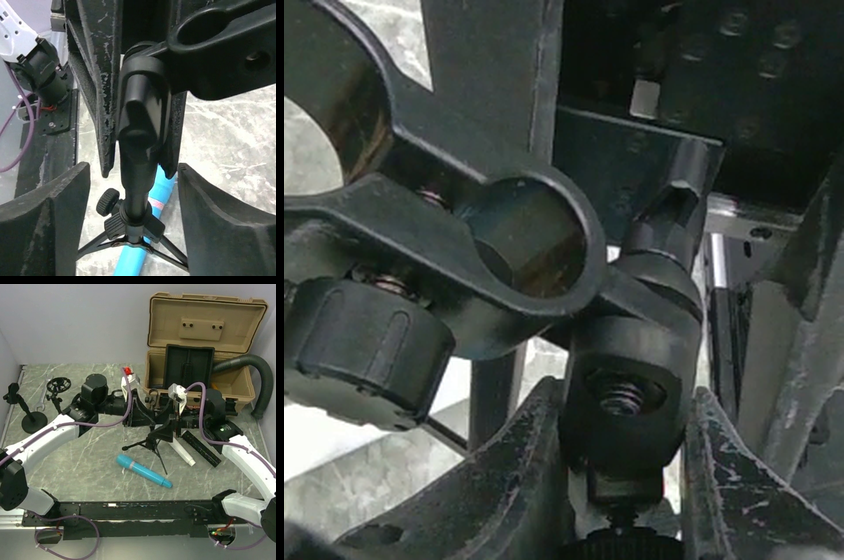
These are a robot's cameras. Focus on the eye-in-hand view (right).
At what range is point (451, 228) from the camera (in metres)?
0.09

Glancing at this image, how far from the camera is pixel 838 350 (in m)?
0.15

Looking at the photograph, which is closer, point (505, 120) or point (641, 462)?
point (641, 462)

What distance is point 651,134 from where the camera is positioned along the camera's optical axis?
0.16m

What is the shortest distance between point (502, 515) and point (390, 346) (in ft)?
0.07

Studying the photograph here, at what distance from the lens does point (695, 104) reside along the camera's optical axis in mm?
151

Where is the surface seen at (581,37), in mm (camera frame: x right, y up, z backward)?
(4, 46, -146)

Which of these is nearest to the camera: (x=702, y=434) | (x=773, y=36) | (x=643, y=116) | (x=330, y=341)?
(x=330, y=341)

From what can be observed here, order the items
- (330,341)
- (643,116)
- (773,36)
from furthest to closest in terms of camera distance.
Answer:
(643,116) → (773,36) → (330,341)

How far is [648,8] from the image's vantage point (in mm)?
139

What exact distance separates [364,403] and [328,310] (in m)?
0.01

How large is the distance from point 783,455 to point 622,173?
2.76 inches

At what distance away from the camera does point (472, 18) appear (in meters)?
0.13

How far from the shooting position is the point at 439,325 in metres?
0.09

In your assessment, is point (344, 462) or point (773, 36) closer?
point (773, 36)

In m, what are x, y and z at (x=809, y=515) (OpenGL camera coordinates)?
(0.027, -0.026, -0.080)

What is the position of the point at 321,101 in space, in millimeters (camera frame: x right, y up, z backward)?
(-29, 21, -96)

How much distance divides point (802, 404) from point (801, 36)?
73 millimetres

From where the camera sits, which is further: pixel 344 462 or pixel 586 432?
pixel 344 462

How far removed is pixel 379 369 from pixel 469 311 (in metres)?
0.01

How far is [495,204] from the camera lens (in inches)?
3.79

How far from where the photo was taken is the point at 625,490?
120 millimetres
